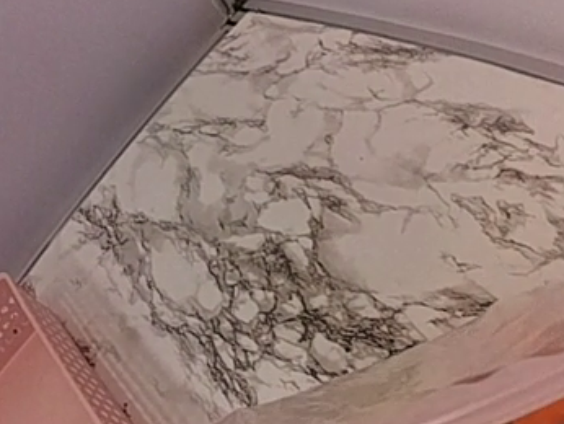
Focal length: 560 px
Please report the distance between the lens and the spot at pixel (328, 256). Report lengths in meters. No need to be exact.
0.49 m
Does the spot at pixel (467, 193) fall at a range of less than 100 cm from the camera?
yes
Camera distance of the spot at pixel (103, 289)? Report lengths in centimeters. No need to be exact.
58 cm
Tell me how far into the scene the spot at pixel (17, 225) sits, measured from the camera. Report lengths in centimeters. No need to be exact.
68 cm
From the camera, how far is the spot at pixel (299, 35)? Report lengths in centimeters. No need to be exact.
68 cm
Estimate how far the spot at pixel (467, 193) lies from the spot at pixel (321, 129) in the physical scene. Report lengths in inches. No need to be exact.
7 in
